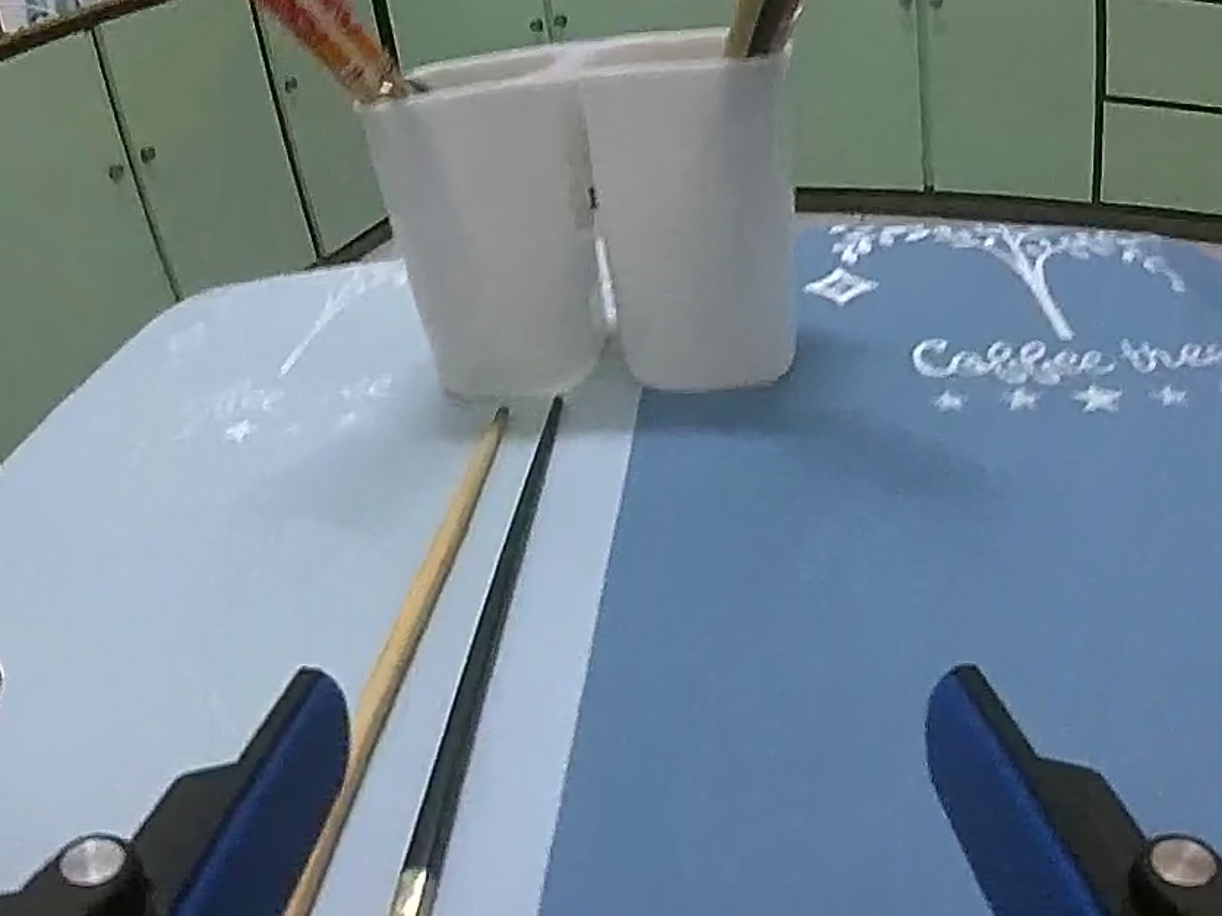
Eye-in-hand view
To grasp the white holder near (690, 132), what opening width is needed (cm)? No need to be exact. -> about 7 cm
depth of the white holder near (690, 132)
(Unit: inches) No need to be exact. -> about 11 in
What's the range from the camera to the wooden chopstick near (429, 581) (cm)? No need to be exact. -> about 25 cm
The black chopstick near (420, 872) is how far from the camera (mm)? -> about 173 mm
